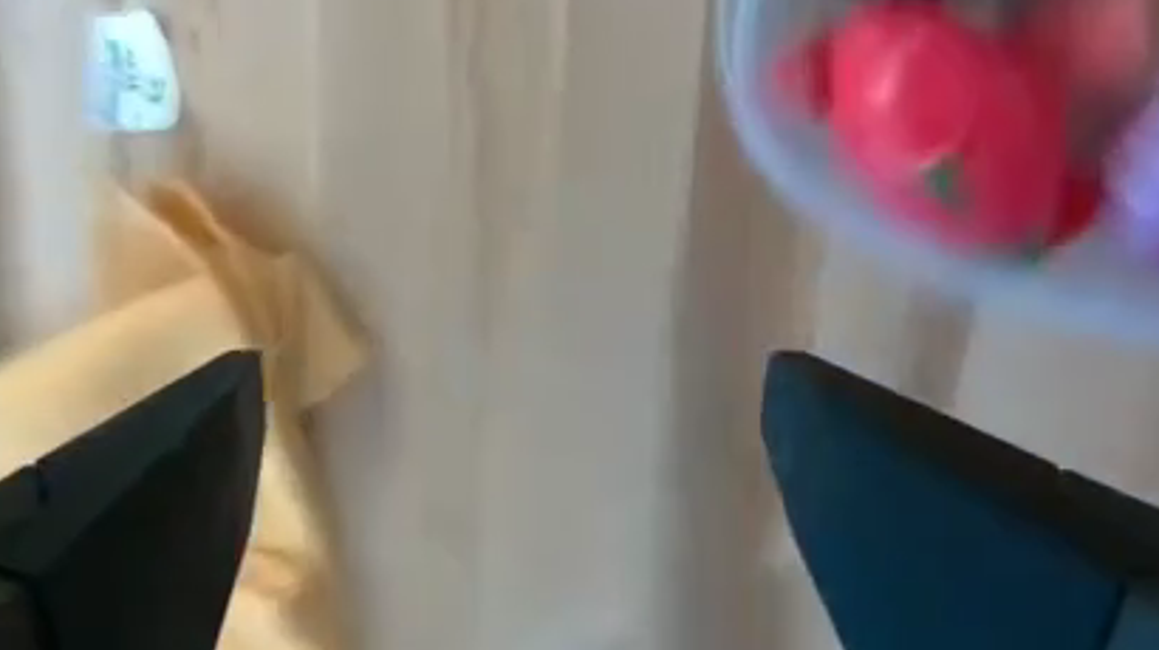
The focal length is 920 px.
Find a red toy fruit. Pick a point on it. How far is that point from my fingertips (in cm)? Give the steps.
Where the fingertips would meet: pixel (535, 400), depth ≈ 11.0 cm
Red toy fruit: pixel (942, 114), depth ≈ 21.3 cm
Forward = object depth - fingertip depth = 21.3 - 11.0 = 10.3 cm
Right of the fingertips ≈ 10.5 cm
Down from the fingertips ≈ -4.9 cm
Distance = √(forward² + right² + down²) = √(10.3² + 10.5² + (-4.9)²) = 15.5 cm
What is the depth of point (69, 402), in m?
0.383
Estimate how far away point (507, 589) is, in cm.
35.3
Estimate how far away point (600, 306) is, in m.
0.313
